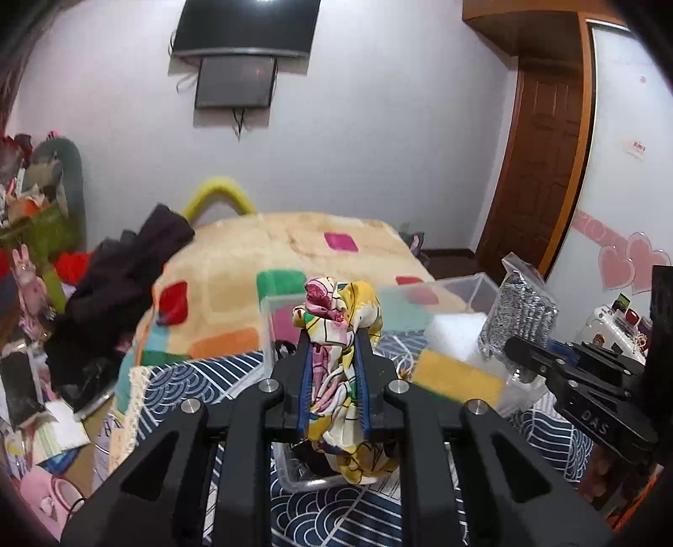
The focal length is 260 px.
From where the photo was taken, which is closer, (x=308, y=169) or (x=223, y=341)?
(x=223, y=341)

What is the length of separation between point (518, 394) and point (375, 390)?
0.530 ft

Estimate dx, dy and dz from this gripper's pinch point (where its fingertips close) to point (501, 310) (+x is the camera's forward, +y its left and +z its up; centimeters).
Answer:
(4.0, -12.8, 0.5)

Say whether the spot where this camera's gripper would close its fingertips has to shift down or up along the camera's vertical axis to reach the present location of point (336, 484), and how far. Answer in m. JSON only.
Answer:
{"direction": "down", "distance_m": 0.081}

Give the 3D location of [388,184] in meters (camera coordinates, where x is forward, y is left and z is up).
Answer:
(1.629, -0.337, 0.580)

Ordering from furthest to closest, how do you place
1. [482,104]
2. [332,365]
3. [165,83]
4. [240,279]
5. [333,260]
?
[482,104]
[165,83]
[333,260]
[240,279]
[332,365]

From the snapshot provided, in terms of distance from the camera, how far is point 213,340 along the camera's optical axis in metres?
0.41

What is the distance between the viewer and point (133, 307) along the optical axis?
1.548 ft

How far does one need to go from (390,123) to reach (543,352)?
1.61 meters

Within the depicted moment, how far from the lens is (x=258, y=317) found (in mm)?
451

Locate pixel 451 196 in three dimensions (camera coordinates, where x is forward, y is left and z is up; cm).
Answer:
(185.9, -90.6, 59.8)

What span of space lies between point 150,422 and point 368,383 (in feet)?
0.73

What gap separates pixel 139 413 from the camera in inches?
6.51

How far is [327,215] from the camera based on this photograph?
86.8cm

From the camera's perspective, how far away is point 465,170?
69.51 inches

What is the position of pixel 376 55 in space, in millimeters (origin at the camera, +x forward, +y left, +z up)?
(1122, -234, 1283)

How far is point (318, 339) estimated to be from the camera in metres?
0.11

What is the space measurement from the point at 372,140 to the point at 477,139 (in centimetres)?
96.7

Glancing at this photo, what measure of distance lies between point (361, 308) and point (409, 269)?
1.969 ft

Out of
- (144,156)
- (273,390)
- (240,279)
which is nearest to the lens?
(273,390)

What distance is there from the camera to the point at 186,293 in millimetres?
451

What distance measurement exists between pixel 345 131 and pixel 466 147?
1018mm

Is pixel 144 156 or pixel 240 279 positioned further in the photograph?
pixel 144 156

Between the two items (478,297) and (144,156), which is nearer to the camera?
(478,297)

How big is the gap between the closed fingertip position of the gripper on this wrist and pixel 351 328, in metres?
0.02

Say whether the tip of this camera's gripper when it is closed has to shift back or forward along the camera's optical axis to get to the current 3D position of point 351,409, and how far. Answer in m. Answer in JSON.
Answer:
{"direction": "back", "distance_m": 0.039}

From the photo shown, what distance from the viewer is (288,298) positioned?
0.23m
